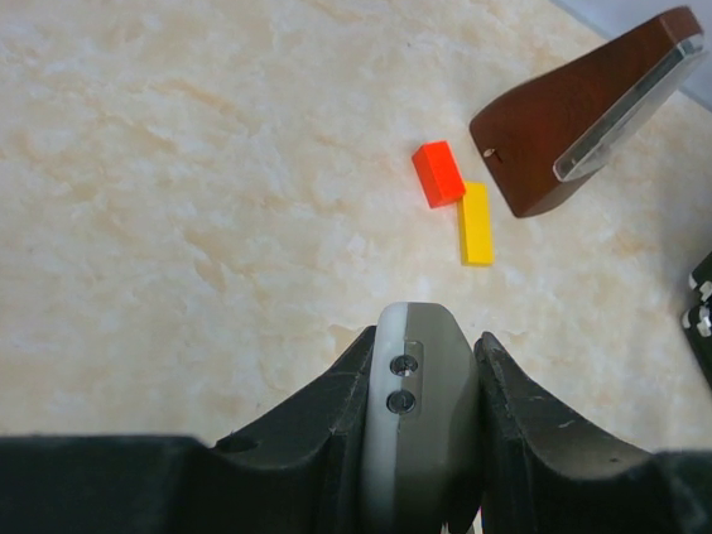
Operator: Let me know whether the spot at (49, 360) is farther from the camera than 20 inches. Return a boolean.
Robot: False
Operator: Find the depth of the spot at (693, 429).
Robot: 19.4 inches.
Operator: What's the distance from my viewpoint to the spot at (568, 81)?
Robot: 15.9 inches.
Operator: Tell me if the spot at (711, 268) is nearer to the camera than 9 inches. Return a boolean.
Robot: False
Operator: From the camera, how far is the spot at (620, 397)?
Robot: 18.8 inches.
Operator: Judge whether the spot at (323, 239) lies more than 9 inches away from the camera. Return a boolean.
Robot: True
